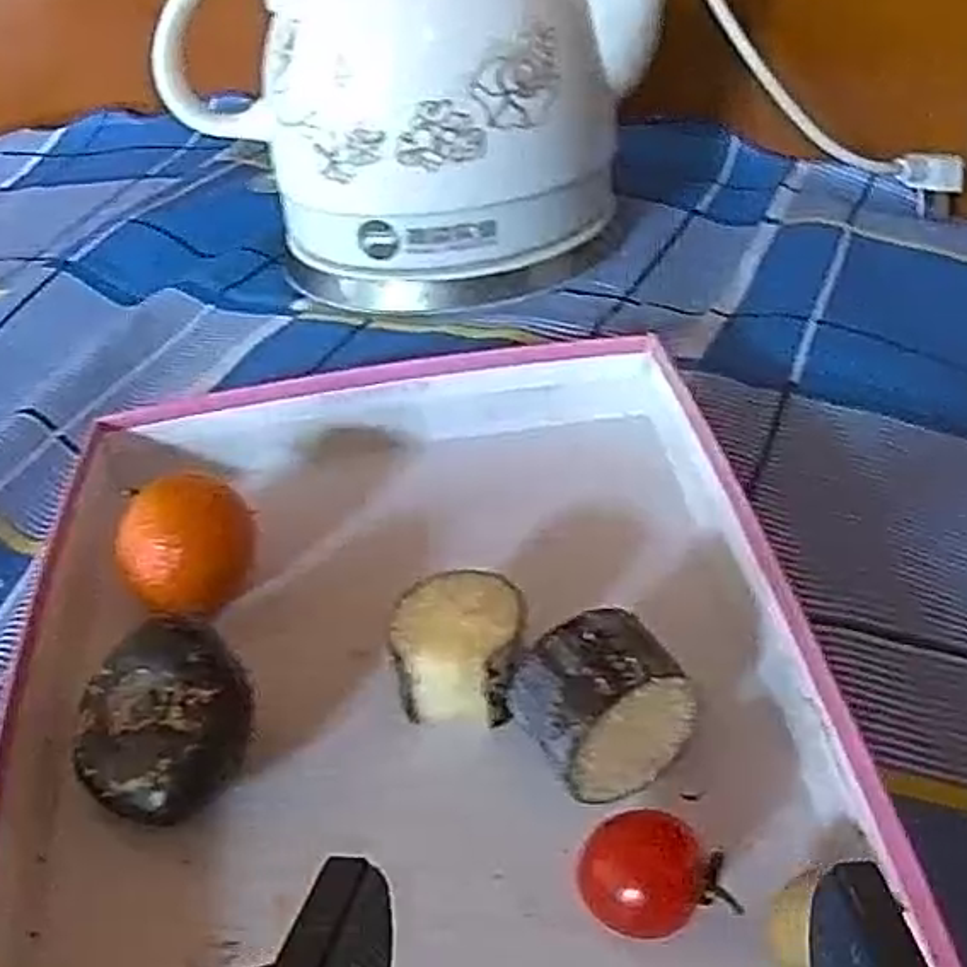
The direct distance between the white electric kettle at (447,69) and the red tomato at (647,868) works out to 30.0 cm.
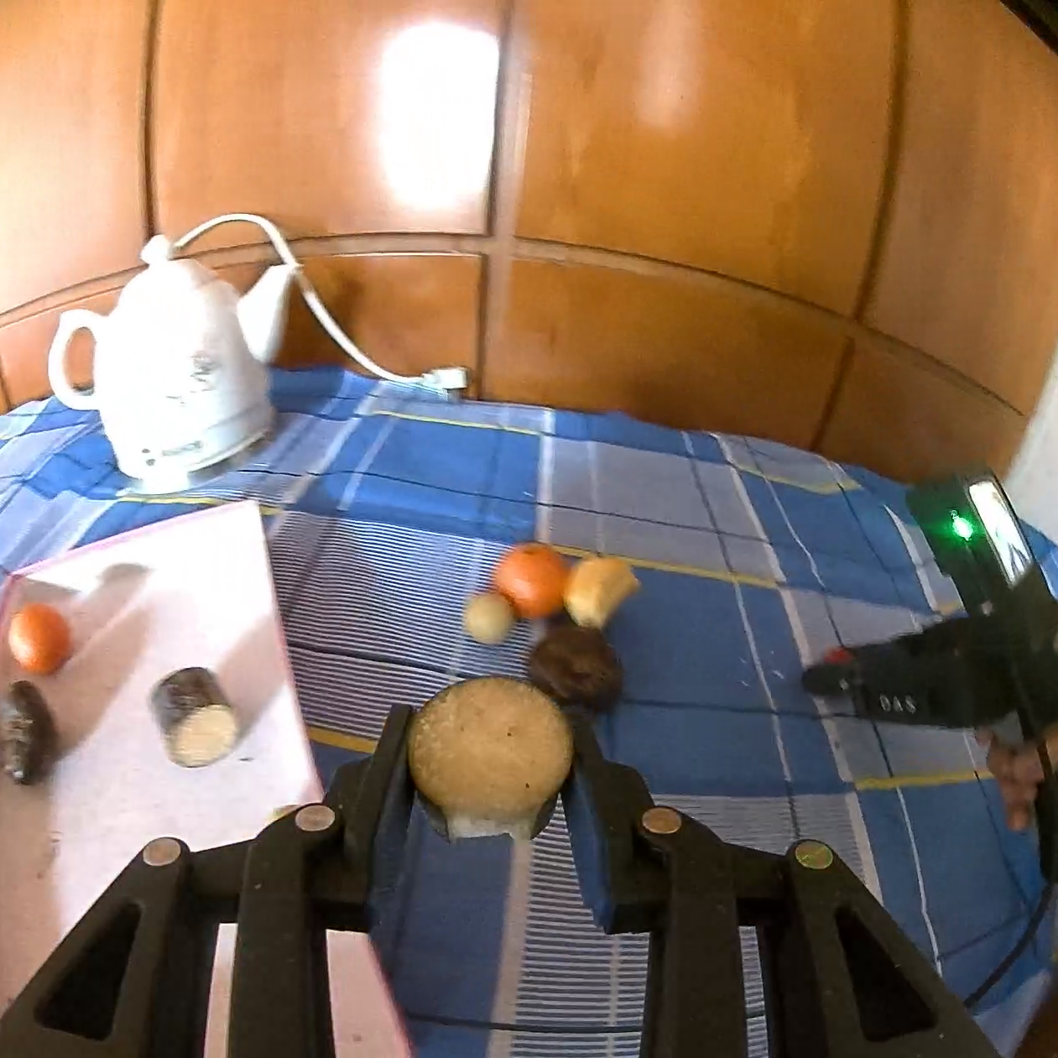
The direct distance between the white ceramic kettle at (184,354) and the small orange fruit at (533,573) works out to 28.8 cm.
